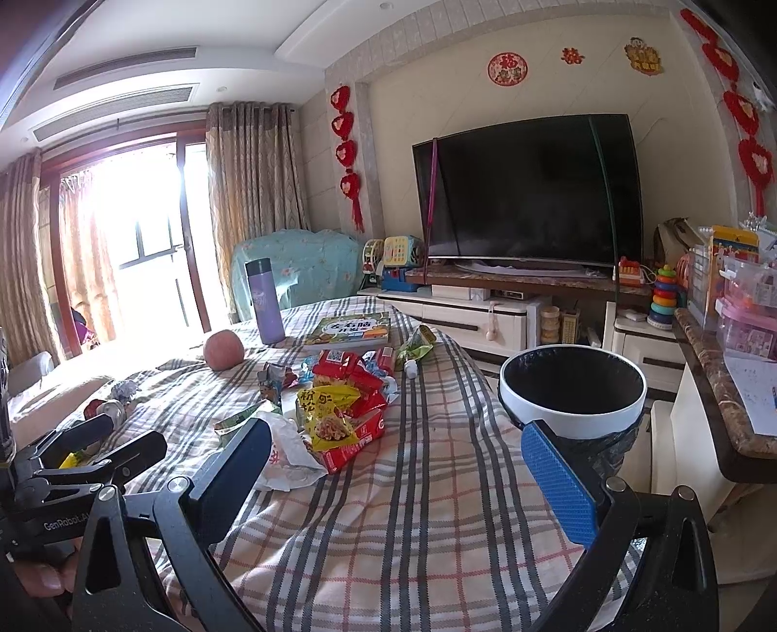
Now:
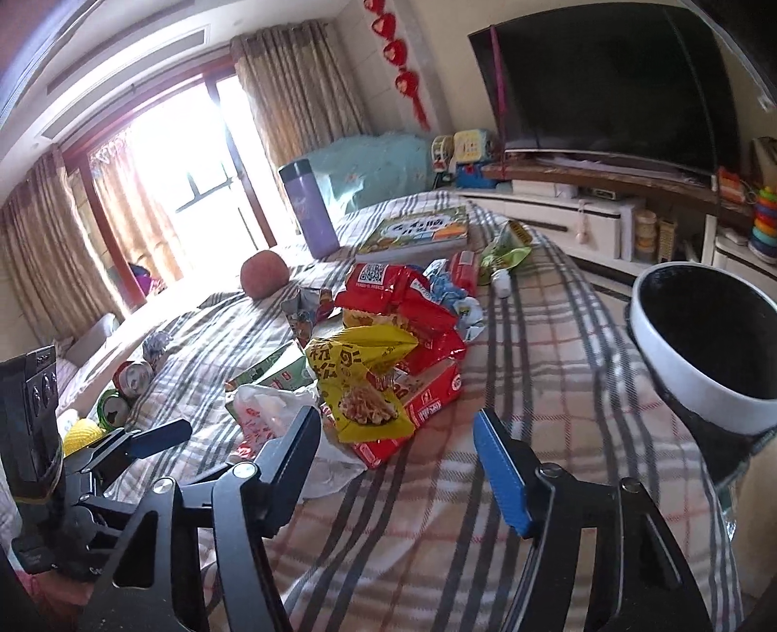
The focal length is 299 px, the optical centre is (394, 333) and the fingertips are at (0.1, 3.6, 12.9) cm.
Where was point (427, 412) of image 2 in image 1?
[363, 442]
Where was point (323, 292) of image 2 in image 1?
[287, 368]
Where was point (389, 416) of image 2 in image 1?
[344, 434]
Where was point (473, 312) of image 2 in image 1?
[391, 386]
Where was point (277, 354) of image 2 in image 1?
[251, 409]
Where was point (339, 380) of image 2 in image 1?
[316, 413]
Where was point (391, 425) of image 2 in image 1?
[346, 440]
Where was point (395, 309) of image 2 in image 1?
[347, 377]
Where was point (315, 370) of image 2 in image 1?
[303, 407]
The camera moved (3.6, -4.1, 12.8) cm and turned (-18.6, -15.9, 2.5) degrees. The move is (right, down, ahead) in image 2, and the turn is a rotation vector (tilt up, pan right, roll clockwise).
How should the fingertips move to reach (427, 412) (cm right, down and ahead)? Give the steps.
Match in image 1: (363, 442)
Lens distortion: small
Corrected for the turn = (363, 442) rotated by (18.6, 15.9, -2.5) degrees = (449, 340)
Parallax in y = 340 − 412 = -72 px
Pixels from centre = 340 − 333 = 7 px
Depth = (focal length × move down − pixels from centre × move ahead) ÷ parallax = (299 × (-4.1) − 7 × 12.8) ÷ (-72) = (-1225.9 − 89.6) ÷ (-72) = -1315.5 ÷ (-72) = 18.3 cm
Right of the camera ≈ 2.1 cm
Down from the camera ≈ 5.0 cm
From the fingertips = (right, down, depth) − fingertips = (2.1, 5.0, 18.3) − (0.1, 3.6, 12.9) = (2.0, 1.4, 5.4) cm
Between the fingers? no
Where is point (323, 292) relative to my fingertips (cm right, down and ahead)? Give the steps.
Match in image 1: (287, 368)
Lens distortion: too large to triangulate
Depth by eye ≈ 30.2 cm
Right of the camera ≈ -7.4 cm
Down from the camera ≈ -4.3 cm
From the fingertips = (right, down, depth) − fingertips = (-7.4, -4.3, 30.2) − (0.1, 3.6, 12.9) = (-7.5, -7.9, 17.3) cm
Between the fingers? no
